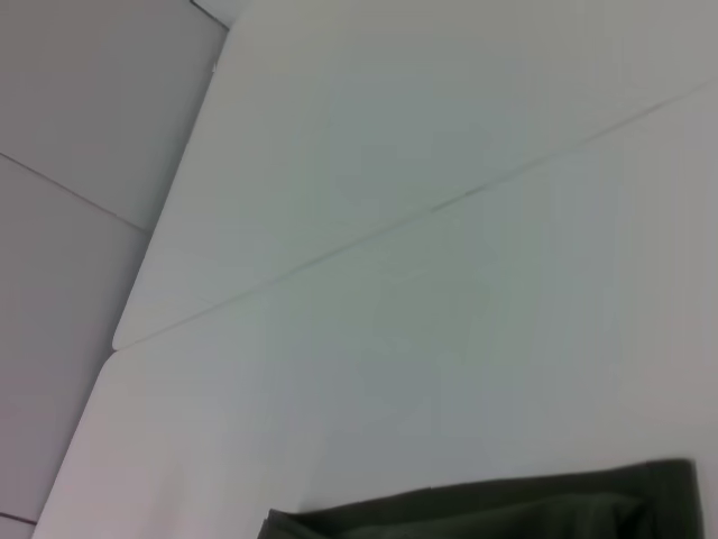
**Please identify which of the spot at pixel 222,43 and the spot at pixel 93,255 is nearest the camera.**
The spot at pixel 93,255.

**What's the camera depth reading for the spot at pixel 74,245? Answer in centimetres.**
90.2 cm.

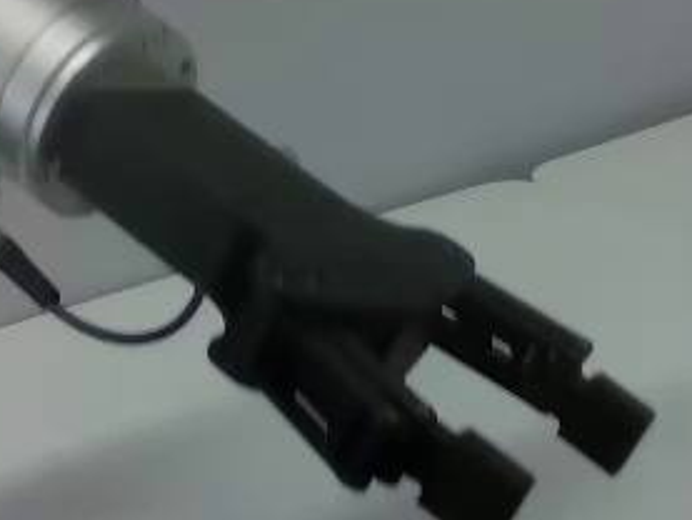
**Please identify which of the spot at pixel 78,388 and the spot at pixel 660,353 is nearest the camera.**
The spot at pixel 660,353.

**What's the camera depth reading for the spot at pixel 181,473? Answer in centimetres.**
60.5 cm.

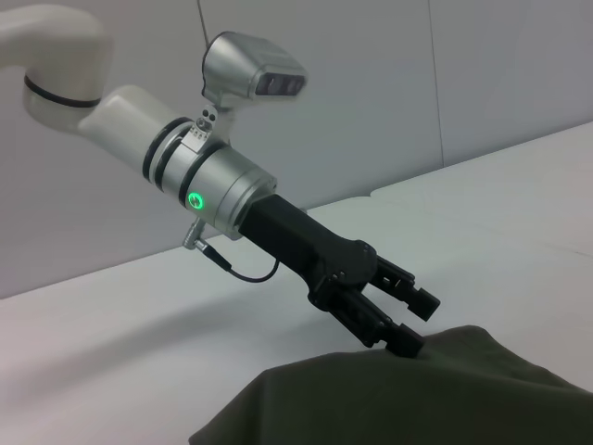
**Please identify which of the spot at pixel 517,121 and the spot at pixel 161,167 is nearest the camera.**
The spot at pixel 161,167.

**What's the camera depth reading for the spot at pixel 344,254? Answer in centimetres.**
42.9 cm.

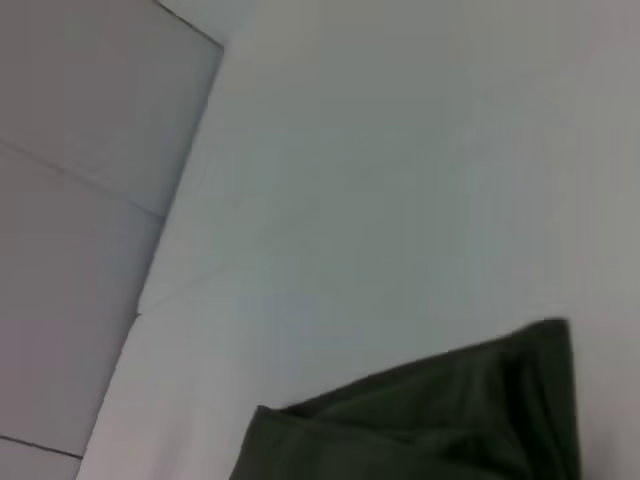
**Please identify which of the spot at pixel 28,168 and the spot at pixel 341,428 is nearest the camera.**
The spot at pixel 341,428.

**What's the camera depth reading for the spot at pixel 612,437? Answer in centimetres.**
24.3 cm.

